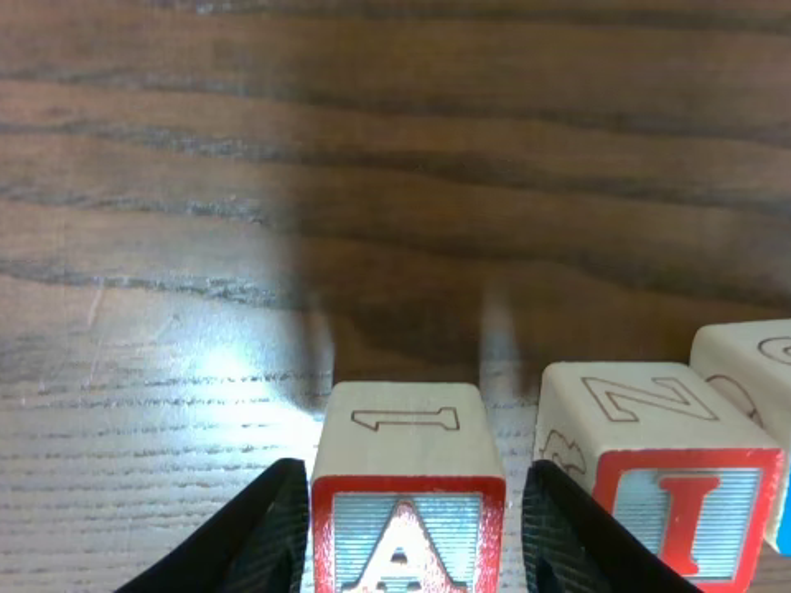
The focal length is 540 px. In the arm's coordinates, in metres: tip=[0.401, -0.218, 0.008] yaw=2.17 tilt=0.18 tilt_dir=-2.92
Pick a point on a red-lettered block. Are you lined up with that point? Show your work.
Red-lettered block: at (658, 445)
Going straight down, the gripper lands at: (405, 486)
Error right in the image ≈ 0.037 m
Error up in the image ≈ 0.016 m
Image right, in the arm's axes = (cos(yaw), sin(yaw)) = (cos(2.17), sin(2.17)) = (-0.564, 0.826)
Image up, in the arm's axes = (-sin(yaw), cos(yaw)) = (-0.826, -0.564)
Move = error right × image right + error up × image up = 0.037 × (-0.564, 0.826) + 0.016 × (-0.826, -0.564) = (-0.034, 0.022) m
Goal = tip + move = (0.401, -0.218) + (-0.034, 0.022) = (0.367, -0.196) m
Distance to move = √((-0.034)² + 0.022²) = 0.040 m
Lined up (within 0.02 m)? 0.040 ≥ 0.02, so no
